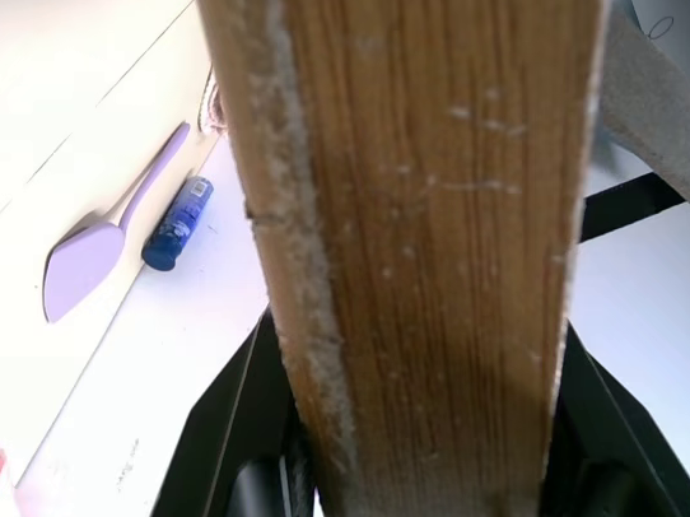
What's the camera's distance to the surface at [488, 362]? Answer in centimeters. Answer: 5.7
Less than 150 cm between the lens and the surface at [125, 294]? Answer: yes
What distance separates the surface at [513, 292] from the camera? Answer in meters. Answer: 0.054
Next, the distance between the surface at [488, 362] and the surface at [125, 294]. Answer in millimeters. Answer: 654
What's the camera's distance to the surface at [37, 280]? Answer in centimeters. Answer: 37.5
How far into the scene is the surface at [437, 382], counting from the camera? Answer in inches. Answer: 2.3
